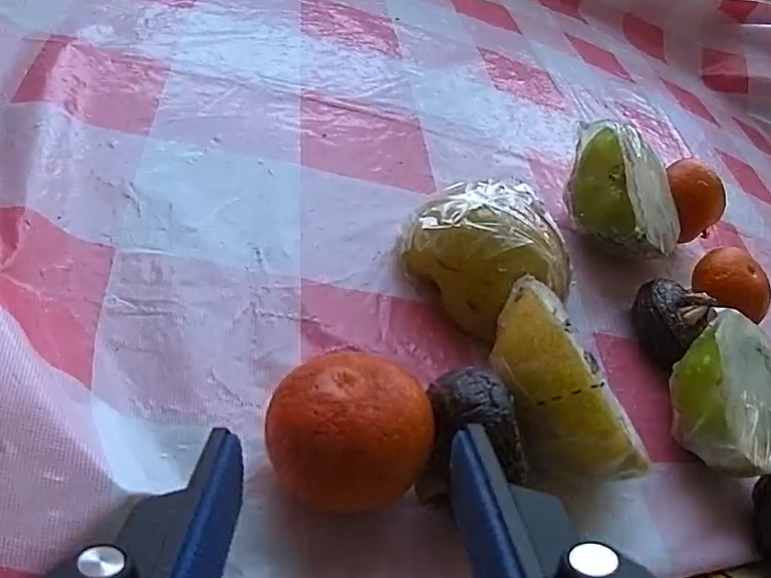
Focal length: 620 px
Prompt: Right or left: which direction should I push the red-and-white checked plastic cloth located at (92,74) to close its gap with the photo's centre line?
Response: Right.

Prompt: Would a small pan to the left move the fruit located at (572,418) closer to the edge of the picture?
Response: Yes.

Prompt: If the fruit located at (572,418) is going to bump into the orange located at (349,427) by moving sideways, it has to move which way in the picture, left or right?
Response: Left.

